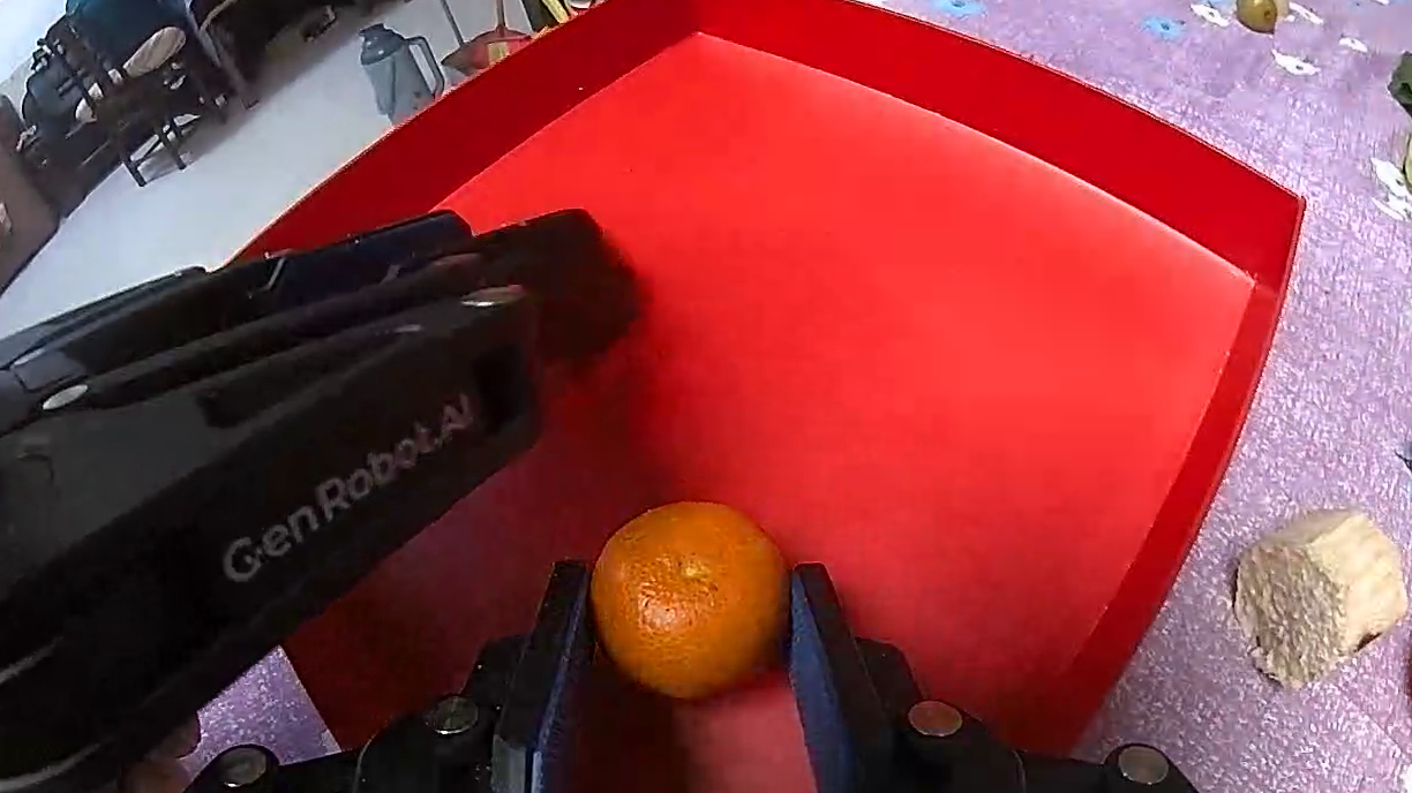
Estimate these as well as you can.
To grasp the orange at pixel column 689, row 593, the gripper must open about 32 millimeters.
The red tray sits 164 millimeters from the camera.
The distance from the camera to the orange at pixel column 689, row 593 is 106 millimeters.
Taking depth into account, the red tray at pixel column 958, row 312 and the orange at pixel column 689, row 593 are 102 millimeters apart.
